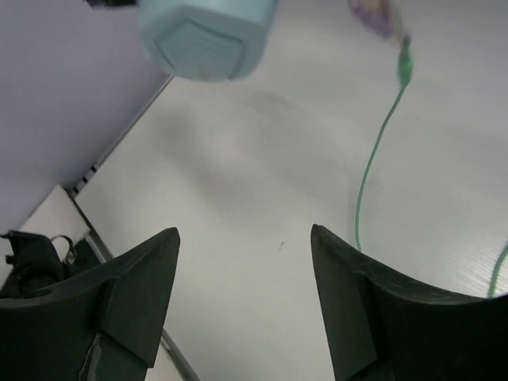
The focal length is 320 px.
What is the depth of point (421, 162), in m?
0.358
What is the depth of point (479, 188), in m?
0.320
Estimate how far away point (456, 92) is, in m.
0.373
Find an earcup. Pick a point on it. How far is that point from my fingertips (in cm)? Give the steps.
Where the fingertips would meet: pixel (244, 233), depth ≈ 14.9 cm
Earcup: pixel (208, 36), depth ≈ 21.3 cm
Ahead = object depth − fingertip depth = 21.3 − 14.9 = 6.4 cm
Right of the fingertips ≈ -2.7 cm
Down from the fingertips ≈ -12.6 cm
Straight-line distance = √(ahead² + right² + down²) = √(6.4² + (-2.7)² + (-12.6)²) = 14.4 cm
